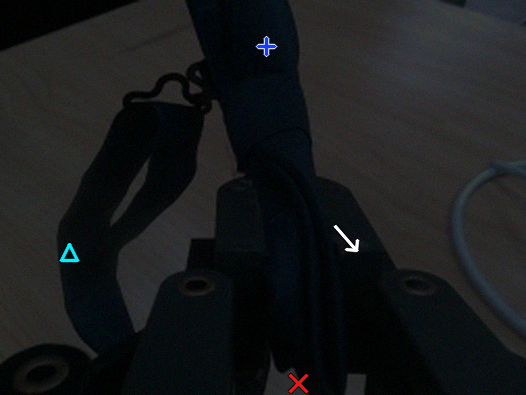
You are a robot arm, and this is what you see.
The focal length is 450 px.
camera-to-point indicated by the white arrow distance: 79 mm
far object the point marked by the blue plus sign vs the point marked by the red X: The point marked by the red X
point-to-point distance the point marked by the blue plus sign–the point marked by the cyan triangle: 75 mm
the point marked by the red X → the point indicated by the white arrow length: 116 mm
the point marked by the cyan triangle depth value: 119 mm
